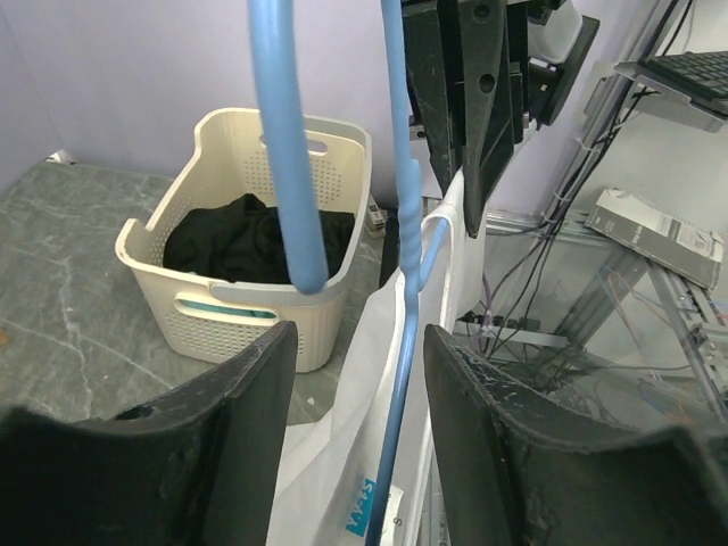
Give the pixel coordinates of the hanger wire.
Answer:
[391,455]

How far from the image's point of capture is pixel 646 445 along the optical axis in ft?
0.13

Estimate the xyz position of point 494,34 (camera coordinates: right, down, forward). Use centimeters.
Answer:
(6.6, -12.2, 22.3)

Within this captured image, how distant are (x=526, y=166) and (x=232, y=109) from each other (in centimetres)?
54.0

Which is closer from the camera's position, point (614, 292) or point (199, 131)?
point (199, 131)

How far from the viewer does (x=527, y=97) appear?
281 mm

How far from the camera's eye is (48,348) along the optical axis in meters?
0.60

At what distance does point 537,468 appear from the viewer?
0.06 meters

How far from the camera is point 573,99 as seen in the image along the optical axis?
744 mm

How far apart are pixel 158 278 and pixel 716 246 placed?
3.405 ft

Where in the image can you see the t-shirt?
(324, 478)

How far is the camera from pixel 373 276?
0.76 m

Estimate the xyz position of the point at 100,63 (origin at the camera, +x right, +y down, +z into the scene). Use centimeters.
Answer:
(-46.4, -37.7, 77.9)

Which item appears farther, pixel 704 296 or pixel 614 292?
pixel 614 292

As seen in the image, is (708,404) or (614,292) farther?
(614,292)

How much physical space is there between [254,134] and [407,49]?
1.808 feet

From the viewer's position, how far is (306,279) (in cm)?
12.2

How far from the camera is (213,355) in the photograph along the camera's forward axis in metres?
0.59

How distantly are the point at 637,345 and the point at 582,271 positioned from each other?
0.626ft
